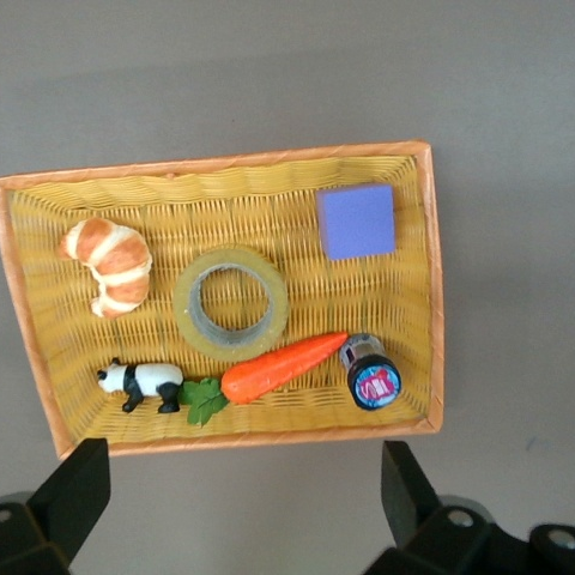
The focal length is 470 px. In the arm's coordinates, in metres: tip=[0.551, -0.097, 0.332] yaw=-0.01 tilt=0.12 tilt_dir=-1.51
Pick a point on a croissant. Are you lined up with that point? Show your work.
Croissant: at (115, 252)
Spot straight below the gripper: (262, 286)
Error right in the image: about -0.135 m
Error up in the image: about 0.046 m
Image right, in the arm's axes = (cos(yaw), sin(yaw)) = (cos(-0.01), sin(-0.01)) = (1.000, -0.010)
Image up, in the arm's axes = (-sin(yaw), cos(yaw)) = (0.010, 1.000)
Move = error right * image right + error up * image up = -0.135 * (1.000, -0.010) + 0.046 * (0.010, 1.000) = (-0.135, 0.047) m
New position = tip + move = (0.551, -0.097) + (-0.135, 0.047) = (0.416, -0.050) m
Length of the move = sqrt((-0.135)^2 + 0.047^2) = 0.143 m
Lined up (within 0.02 m)? 0.143 >= 0.02, so no
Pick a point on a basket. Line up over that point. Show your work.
Basket: at (253, 200)
Spot straight below the gripper: (262, 286)
Error right in the image: about -0.007 m
Error up in the image: about 0.090 m
Image right, in the arm's axes = (cos(yaw), sin(yaw)) = (cos(-0.01), sin(-0.01)) = (1.000, -0.010)
Image up, in the arm's axes = (-sin(yaw), cos(yaw)) = (0.010, 1.000)
Move = error right * image right + error up * image up = -0.007 * (1.000, -0.010) + 0.090 * (0.010, 1.000) = (-0.006, 0.090) m
New position = tip + move = (0.551, -0.097) + (-0.006, 0.090) = (0.545, -0.007) m
Length of the move = sqrt((-0.006)^2 + 0.090^2) = 0.090 m
Already lined up (within 0.02 m)? 0.090 >= 0.02, so no
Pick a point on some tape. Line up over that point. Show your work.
Tape: at (224, 344)
Spot straight below the gripper: (262, 286)
Error right in the image: about -0.037 m
Error up in the image: about -0.048 m
Image right, in the arm's axes = (cos(yaw), sin(yaw)) = (cos(-0.01), sin(-0.01)) = (1.000, -0.010)
Image up, in the arm's axes = (-sin(yaw), cos(yaw)) = (0.010, 1.000)
Move = error right * image right + error up * image up = -0.037 * (1.000, -0.010) + (-0.048) * (0.010, 1.000) = (-0.037, -0.048) m
New position = tip + move = (0.551, -0.097) + (-0.037, -0.048) = (0.514, -0.145) m
Length of the move = sqrt((-0.037)^2 + (-0.048)^2) = 0.061 m
Already lined up (within 0.02 m)? 0.061 >= 0.02, so no
